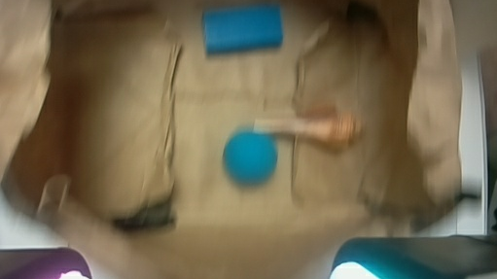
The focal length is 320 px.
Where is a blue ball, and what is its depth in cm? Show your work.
Location: (251, 156)
Edge pixels: (249, 131), (249, 185)
Span in the image = 185 - 131 = 54 px
Actual span ≈ 3.8 cm
Depth = focal length * actual span / span in the image = 320 * 3.8 / 54 = 22.5 cm
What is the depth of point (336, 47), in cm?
25.4
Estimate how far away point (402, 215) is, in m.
0.147
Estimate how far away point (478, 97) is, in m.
0.262
